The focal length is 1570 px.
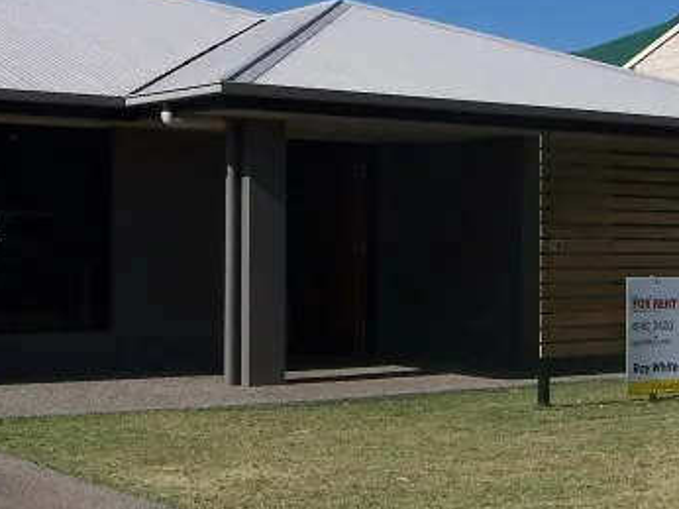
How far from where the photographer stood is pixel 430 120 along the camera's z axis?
16.4m

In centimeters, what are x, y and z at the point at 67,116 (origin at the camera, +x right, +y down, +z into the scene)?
(-284, -143, 1628)

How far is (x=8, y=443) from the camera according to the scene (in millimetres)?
11864

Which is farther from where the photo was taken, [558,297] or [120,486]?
[558,297]

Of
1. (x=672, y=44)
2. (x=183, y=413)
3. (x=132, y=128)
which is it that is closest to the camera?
(x=183, y=413)

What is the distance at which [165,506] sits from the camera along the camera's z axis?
9495 millimetres

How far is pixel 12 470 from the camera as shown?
10.7m

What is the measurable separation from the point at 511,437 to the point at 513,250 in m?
5.80

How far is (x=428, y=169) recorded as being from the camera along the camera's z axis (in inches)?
754

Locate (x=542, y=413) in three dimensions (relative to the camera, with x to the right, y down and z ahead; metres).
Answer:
(1.77, 1.38, 13.95)

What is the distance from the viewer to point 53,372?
55.5ft

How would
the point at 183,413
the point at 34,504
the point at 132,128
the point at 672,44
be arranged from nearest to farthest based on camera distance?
the point at 34,504 < the point at 183,413 < the point at 132,128 < the point at 672,44

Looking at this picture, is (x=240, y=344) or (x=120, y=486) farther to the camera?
(x=240, y=344)

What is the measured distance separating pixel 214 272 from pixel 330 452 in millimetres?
6608

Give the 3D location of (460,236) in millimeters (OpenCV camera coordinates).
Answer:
(1426, -214, 18733)

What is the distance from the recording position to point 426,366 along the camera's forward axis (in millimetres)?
18624

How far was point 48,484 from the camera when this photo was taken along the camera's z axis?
10155 mm

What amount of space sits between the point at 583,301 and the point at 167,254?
467 centimetres

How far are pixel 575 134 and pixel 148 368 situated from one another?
545cm

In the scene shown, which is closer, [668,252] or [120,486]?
[120,486]

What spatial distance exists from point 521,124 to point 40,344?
569 cm

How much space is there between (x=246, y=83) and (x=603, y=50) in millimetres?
23375

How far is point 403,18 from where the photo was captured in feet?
67.0
